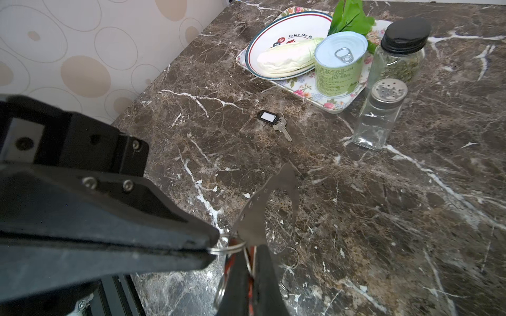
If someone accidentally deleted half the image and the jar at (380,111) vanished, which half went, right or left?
Right
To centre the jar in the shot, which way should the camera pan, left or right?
Right
